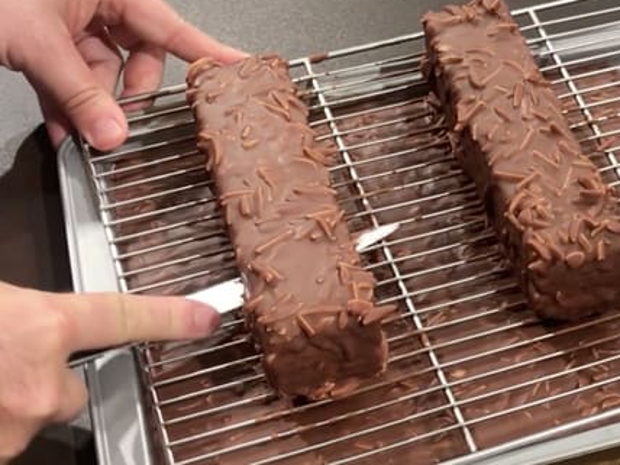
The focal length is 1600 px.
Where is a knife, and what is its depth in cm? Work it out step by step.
Position in the image: (233, 293)
Edge pixels: (68, 362), (396, 223)
Span in pixels = sqrt((396 - 68)**2 + (362 - 223)**2) = 356 px
Physical span ~ 16.3 cm
Distance = focal length * physical span / span in pixels = 1600 * 16.3 / 356 = 73.3 cm
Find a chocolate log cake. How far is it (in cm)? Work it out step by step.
Position in the image: (286, 231)
Edge pixels: (231, 65), (341, 393)
Span in pixels = sqrt((341 - 231)**2 + (393 - 65)**2) = 346 px
Physical span ~ 15.4 cm
Distance = focal length * physical span / span in pixels = 1600 * 15.4 / 346 = 71.2 cm
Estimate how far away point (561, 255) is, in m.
0.71
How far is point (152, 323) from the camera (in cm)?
69.2
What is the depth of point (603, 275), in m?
0.72
